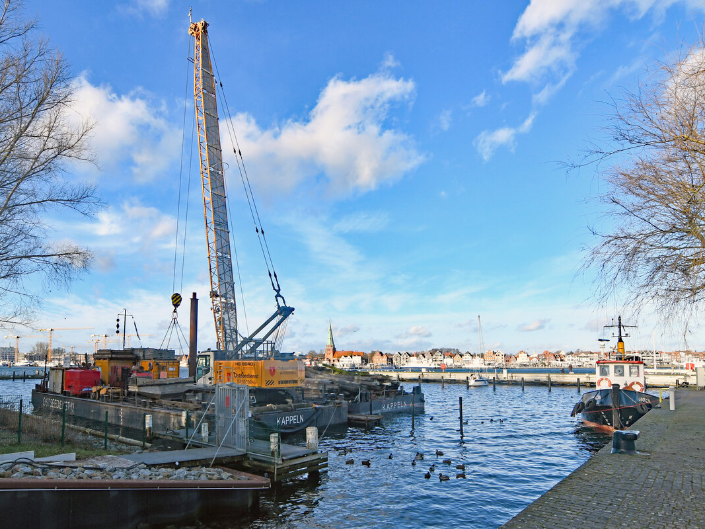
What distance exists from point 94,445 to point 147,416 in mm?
3346

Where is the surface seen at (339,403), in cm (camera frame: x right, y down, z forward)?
(-103, 1066, 3586)

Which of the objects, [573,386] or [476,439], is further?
[573,386]

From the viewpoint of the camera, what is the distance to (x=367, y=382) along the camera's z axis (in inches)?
1967

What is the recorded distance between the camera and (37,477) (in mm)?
11526

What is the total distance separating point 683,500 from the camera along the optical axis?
34.3 feet

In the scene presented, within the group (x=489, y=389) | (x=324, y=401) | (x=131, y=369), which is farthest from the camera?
(x=489, y=389)

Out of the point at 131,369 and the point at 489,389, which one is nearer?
the point at 131,369

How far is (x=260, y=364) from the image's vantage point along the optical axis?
32.8 metres

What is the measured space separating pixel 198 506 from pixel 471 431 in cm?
2504

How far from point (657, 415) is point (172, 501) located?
2559cm

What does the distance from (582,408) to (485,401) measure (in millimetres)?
26320

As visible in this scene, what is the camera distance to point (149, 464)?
51.4ft

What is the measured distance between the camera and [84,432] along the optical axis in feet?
89.3

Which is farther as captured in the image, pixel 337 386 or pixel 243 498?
pixel 337 386

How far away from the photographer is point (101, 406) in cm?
3370

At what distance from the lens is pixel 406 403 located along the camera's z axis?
4617 cm

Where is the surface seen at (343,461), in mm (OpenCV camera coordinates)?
(-451, 10167, 24088)

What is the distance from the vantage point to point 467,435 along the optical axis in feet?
107

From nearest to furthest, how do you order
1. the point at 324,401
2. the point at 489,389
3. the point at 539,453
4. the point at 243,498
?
the point at 243,498 < the point at 539,453 < the point at 324,401 < the point at 489,389

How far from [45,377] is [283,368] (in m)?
30.5

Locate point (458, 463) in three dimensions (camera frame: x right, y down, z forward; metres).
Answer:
(5.37, 10.07, 23.60)

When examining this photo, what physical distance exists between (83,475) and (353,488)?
10346 millimetres
